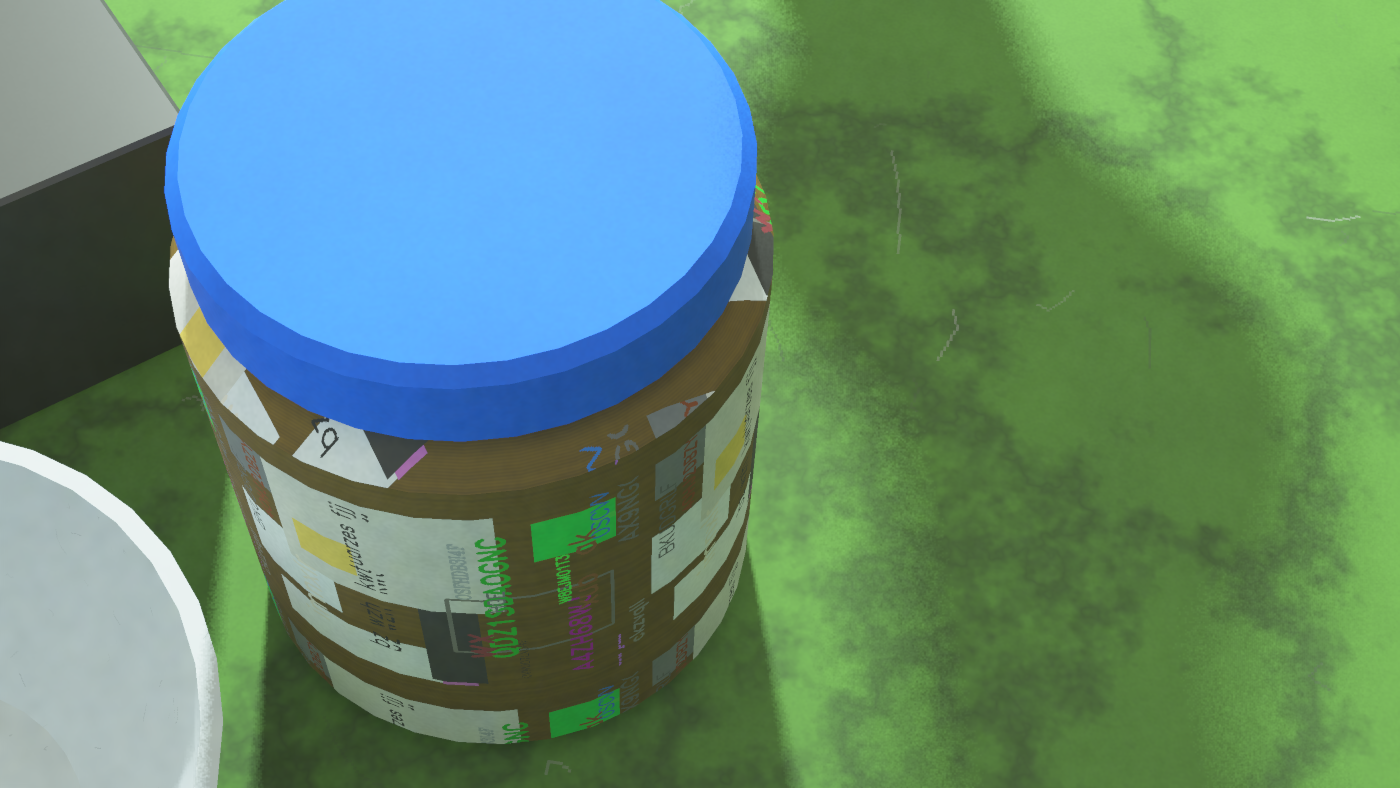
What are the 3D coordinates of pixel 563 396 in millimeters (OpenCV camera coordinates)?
(-16, 0, 212)

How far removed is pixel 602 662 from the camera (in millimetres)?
266

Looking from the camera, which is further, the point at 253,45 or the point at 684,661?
the point at 684,661

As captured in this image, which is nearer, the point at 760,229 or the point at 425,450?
the point at 425,450

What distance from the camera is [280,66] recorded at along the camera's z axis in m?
0.232

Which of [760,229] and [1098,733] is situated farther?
[1098,733]

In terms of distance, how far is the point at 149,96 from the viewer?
294mm

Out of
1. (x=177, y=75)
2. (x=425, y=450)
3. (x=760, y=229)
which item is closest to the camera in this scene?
(x=425, y=450)

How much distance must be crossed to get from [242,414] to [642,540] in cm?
5.6

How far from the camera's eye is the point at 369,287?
8.34 inches

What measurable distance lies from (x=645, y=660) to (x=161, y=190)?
0.114 meters

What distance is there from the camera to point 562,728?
0.916 ft

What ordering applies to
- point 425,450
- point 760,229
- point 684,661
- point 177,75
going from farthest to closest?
point 177,75
point 684,661
point 760,229
point 425,450

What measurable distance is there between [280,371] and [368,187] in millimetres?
26

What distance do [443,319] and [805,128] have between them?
0.561 feet

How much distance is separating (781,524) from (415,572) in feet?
0.300

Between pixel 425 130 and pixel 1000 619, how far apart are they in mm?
135

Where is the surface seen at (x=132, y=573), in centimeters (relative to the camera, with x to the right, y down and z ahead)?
(-8.5, 2.7, 26.6)

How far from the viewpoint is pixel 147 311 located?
0.317m

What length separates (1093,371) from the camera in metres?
0.332

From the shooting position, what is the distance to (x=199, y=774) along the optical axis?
24.1 cm

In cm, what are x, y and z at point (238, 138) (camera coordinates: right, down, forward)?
(-5.8, -3.2, 22.5)

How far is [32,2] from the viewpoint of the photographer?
0.306 meters
